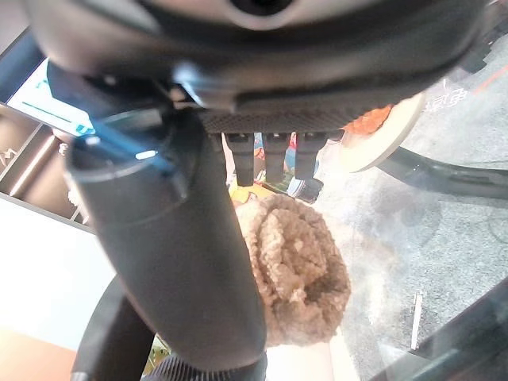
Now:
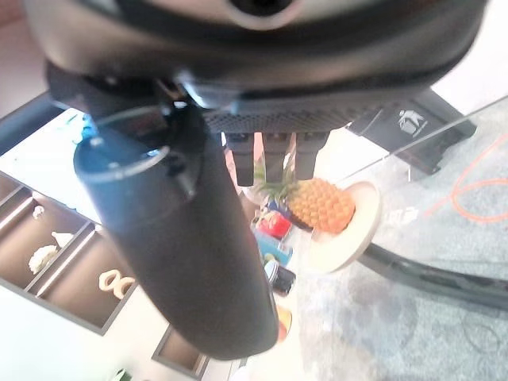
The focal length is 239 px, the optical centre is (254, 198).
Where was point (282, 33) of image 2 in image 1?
on the gripper
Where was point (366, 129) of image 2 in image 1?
hidden
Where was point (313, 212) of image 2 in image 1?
hidden
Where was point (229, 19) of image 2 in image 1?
on the gripper
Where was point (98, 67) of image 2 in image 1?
on the gripper
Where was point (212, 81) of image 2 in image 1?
on the gripper
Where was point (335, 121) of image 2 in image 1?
on the gripper
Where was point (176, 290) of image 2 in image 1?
on the gripper
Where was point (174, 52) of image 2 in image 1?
on the gripper
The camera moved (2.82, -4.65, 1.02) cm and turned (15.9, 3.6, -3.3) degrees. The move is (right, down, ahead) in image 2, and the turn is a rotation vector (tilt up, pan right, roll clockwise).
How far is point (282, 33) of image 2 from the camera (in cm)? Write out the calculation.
Match in image 1: it moves with the camera, so can't triangulate
Estimated depth ≈ 4.3 cm
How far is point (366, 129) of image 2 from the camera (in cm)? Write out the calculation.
Match in image 1: hidden, so can't triangulate
Estimated depth ≈ 78.0 cm
